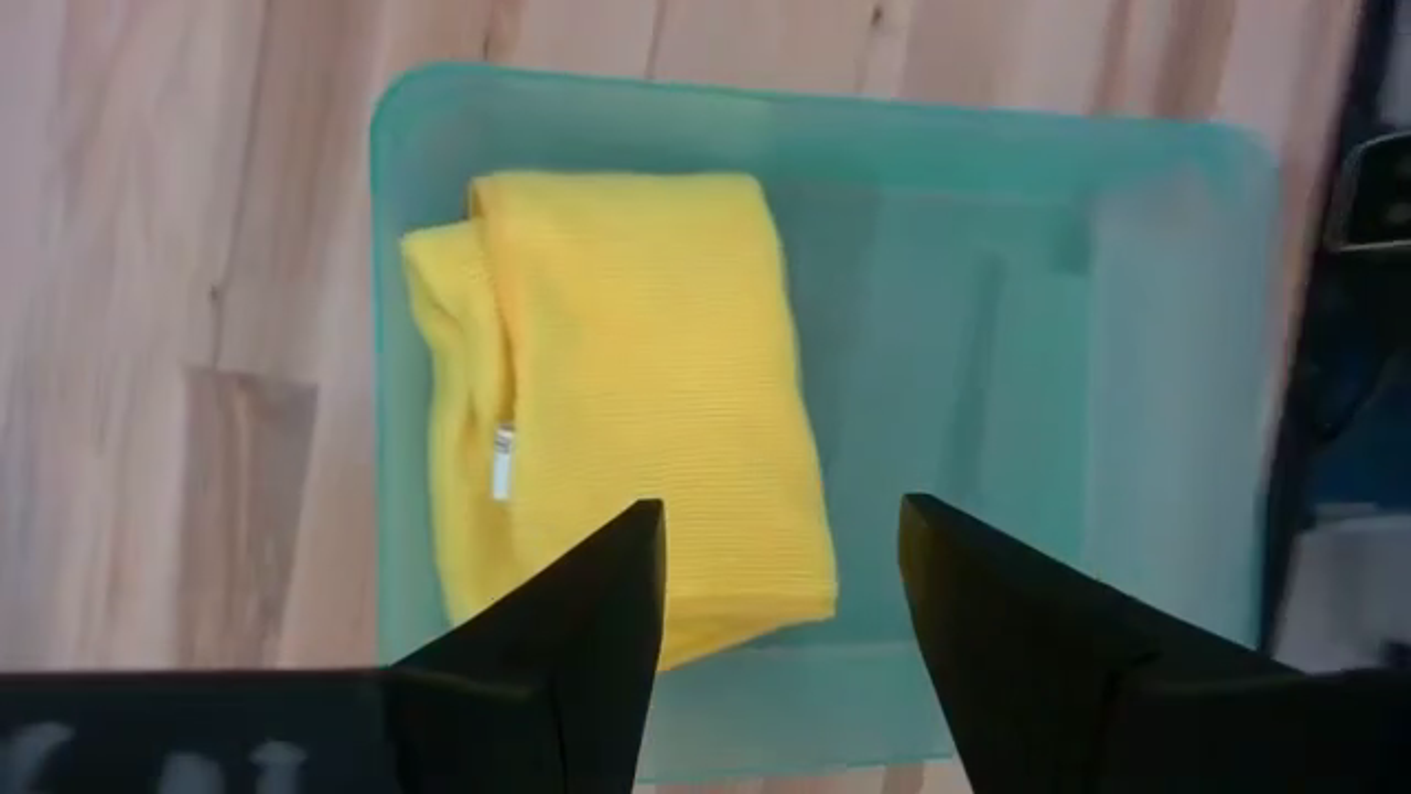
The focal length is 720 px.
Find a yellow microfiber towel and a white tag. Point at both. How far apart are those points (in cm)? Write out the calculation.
Yellow microfiber towel: pixel (600, 305), depth ≈ 19.3 cm
White tag: pixel (501, 431), depth ≈ 19.1 cm
Difference in the image plane ≈ 4.3 cm
Depth difference = 19.3 − 19.1 = 0.2 cm
Total distance = √(difference in the image plane² + depth difference²) = √(4.3² + 0.2²) = 4.3 cm
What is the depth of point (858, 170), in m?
0.256
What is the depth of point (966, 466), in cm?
27.0
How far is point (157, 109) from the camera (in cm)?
21.9
